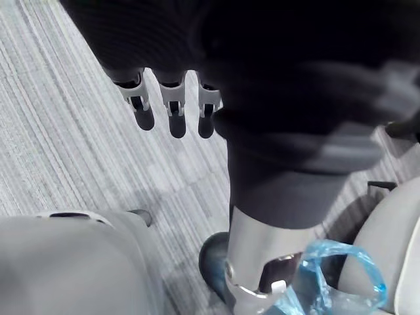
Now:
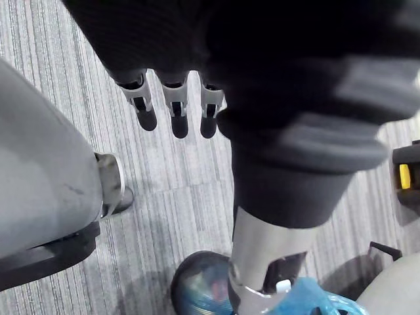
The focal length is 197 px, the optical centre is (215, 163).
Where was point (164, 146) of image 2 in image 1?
[160, 160]
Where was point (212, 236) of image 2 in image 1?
[220, 219]
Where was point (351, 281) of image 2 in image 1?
[356, 220]
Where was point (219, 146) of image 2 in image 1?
[204, 144]
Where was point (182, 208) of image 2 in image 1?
[189, 204]
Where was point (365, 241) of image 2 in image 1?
[362, 183]
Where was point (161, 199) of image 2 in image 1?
[170, 202]
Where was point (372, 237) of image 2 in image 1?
[368, 177]
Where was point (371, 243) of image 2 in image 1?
[369, 182]
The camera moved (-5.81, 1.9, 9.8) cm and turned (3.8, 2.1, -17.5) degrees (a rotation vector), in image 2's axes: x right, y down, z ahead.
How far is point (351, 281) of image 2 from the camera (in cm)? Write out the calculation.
Match in image 1: (356, 220)
Lens distortion: small
Without the rotation = (356, 220) rotated by (-3.8, -2.1, 17.5) degrees = (324, 272)
Disparity in x = 324 - 351 = -27 px
Pixels from centre = 324 - 215 = 109 px
Depth = (focal length · move right - pixels from centre · move ahead) / disparity = (197 · (-5.81) - 109 · 9.8) / (-27) = (-1144.57 - 1068.2) / (-27) = -2212.77 / (-27) = 82.0 cm
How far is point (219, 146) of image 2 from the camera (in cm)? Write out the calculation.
Match in image 1: (204, 144)
Lens distortion: small
Without the rotation = (204, 144) rotated by (-3.8, -2.1, 17.5) degrees = (201, 153)
Disparity in x = 201 - 219 = -18 px
Pixels from centre = 201 - 215 = -14 px
Depth = (focal length · move right - pixels from centre · move ahead) / disparity = (197 · (-5.81) - (-14) · 9.8) / (-18) = (-1144.57 - (-137.2)) / (-18) = -1007.37 / (-18) = 56.0 cm
